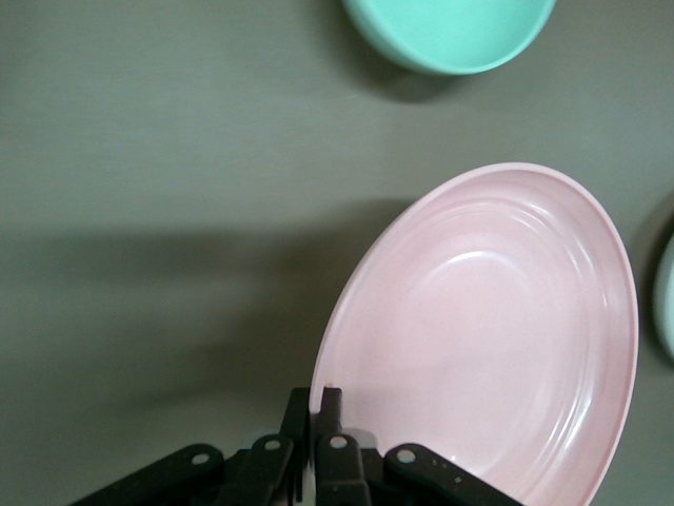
How far back from the lens is the surface at (268, 359)?
A. 607 millimetres
B. 276 millimetres

B

How far is the surface at (638, 106) from the surface at (304, 114)?
A. 129 millimetres
B. 59 millimetres
C. 283 millimetres

C

How far away does the surface at (141, 89) sit from the point where this was shot?
A. 161 millimetres
B. 227 millimetres

B

From where the camera is, is the surface at (638, 106) the more distant one compared to the surface at (556, 432)?
A. No
B. Yes

B

Looking at this photo, what's the depth of the surface at (304, 114)?
A. 256 millimetres
B. 439 millimetres

A

